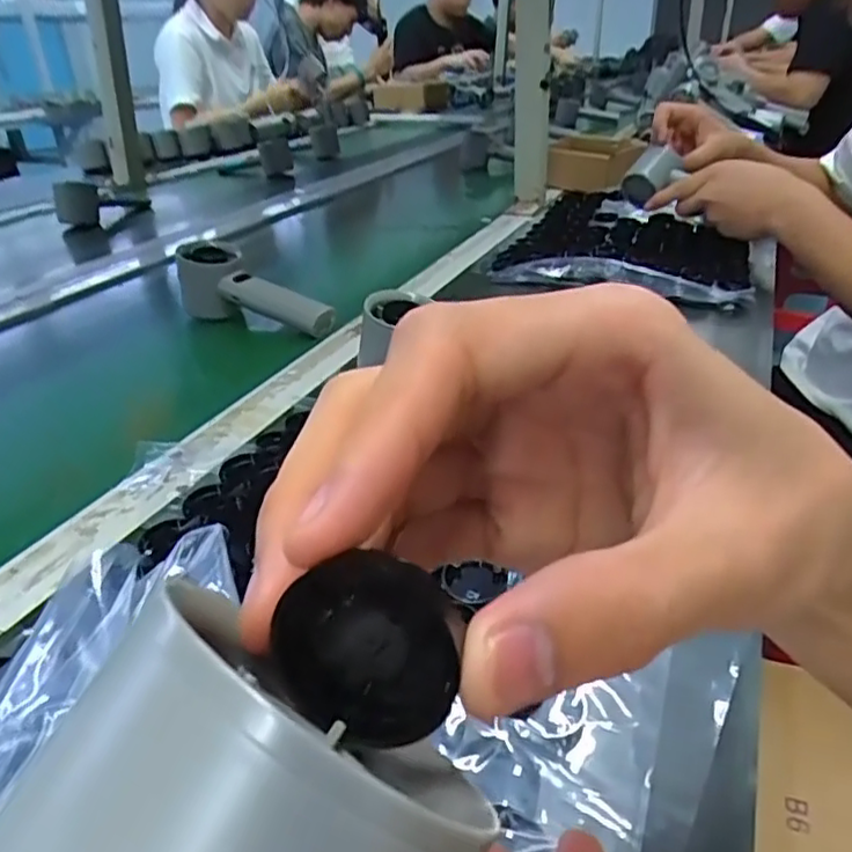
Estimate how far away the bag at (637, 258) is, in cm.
82.0
